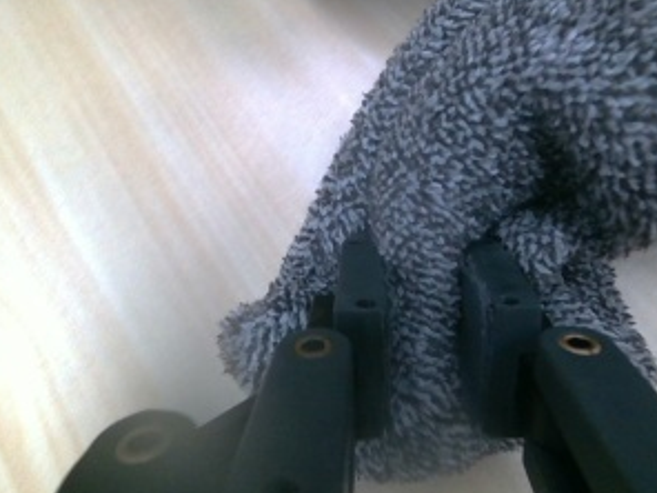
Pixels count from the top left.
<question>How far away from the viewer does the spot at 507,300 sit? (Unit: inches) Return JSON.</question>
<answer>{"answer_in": 2.5}</answer>
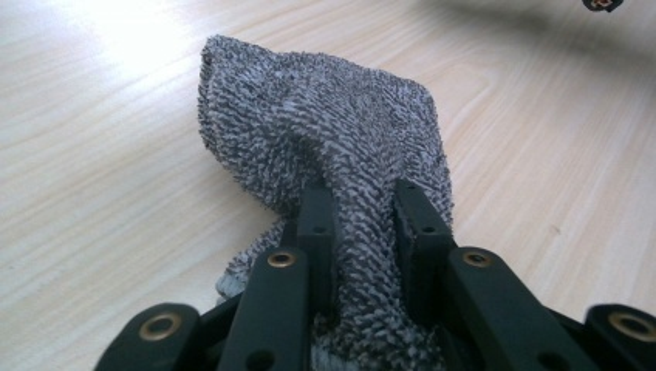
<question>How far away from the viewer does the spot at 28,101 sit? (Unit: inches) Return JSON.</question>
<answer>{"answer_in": 6.5}</answer>
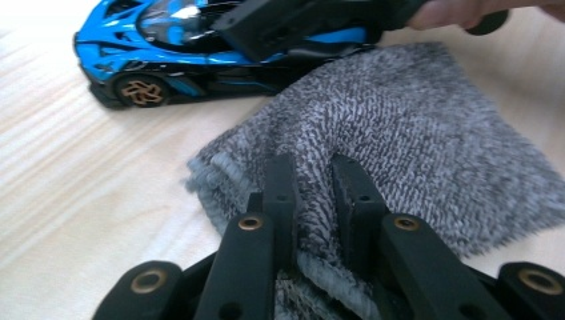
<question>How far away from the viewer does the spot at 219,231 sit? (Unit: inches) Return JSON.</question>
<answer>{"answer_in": 4.5}</answer>
